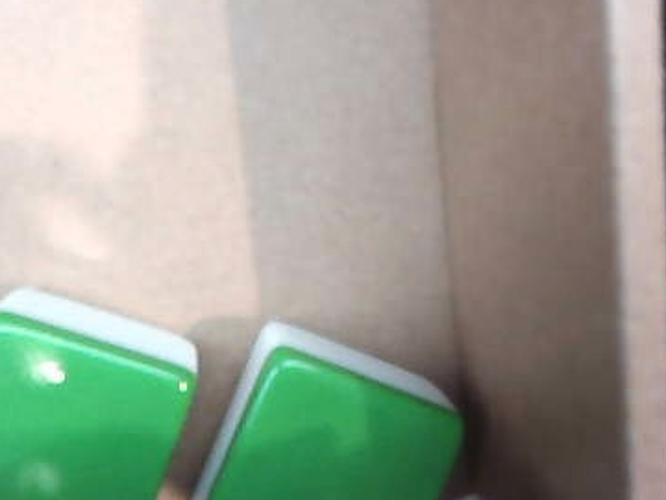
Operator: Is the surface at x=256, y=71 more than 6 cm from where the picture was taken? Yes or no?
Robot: yes
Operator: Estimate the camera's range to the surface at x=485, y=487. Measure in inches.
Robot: 5.7 in
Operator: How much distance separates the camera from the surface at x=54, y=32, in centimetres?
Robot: 13.1 cm
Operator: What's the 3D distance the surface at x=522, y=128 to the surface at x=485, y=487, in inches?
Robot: 2.6 in
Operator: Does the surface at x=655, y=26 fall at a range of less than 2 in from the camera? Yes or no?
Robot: no
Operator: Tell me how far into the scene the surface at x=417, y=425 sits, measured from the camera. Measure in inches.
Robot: 5.0 in
